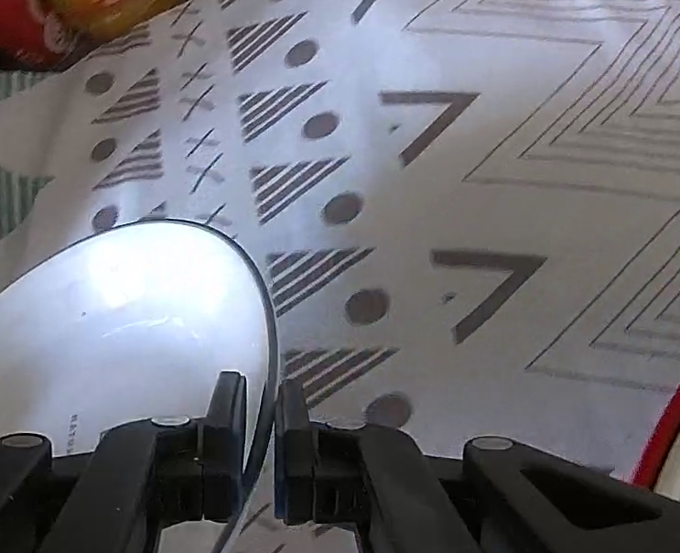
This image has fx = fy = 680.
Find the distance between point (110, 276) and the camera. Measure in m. It's 0.194 meters away.
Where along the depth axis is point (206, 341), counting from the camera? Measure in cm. About 17.2 centimeters from the camera.
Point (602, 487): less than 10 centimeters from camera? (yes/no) Yes.
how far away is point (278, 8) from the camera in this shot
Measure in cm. 33.7 centimeters or so.
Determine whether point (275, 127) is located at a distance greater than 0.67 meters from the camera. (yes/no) No.
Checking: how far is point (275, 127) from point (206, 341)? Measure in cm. ~16.7 centimeters
